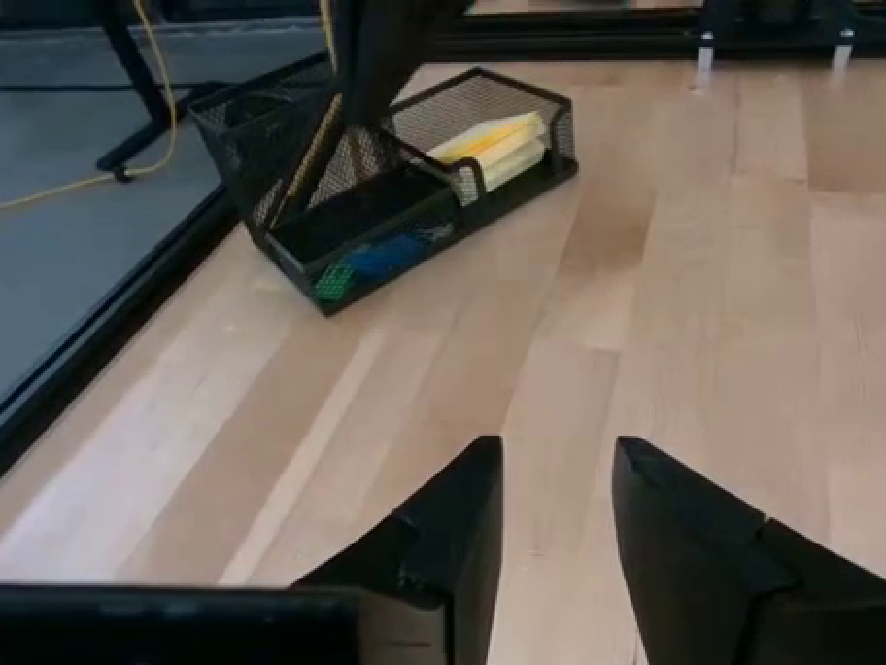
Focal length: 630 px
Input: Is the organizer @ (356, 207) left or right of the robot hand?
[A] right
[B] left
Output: B
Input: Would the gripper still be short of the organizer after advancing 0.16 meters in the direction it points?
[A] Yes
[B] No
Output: A
